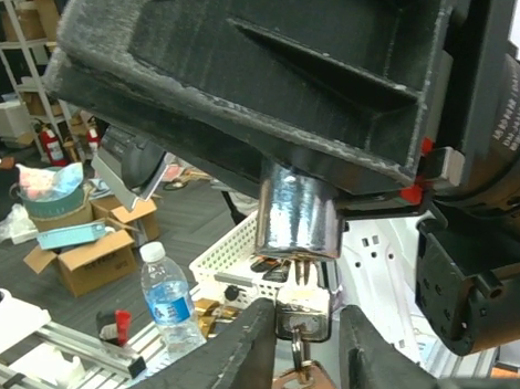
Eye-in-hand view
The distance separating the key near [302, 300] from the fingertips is 18 mm.
